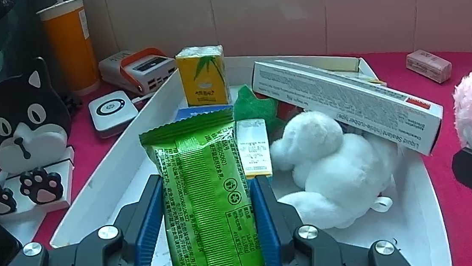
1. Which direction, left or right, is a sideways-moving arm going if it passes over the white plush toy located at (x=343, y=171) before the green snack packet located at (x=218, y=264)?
Left
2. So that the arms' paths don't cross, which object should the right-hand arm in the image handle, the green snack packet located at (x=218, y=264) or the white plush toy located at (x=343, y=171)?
The white plush toy
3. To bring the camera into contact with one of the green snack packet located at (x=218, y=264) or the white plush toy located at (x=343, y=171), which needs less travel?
The green snack packet
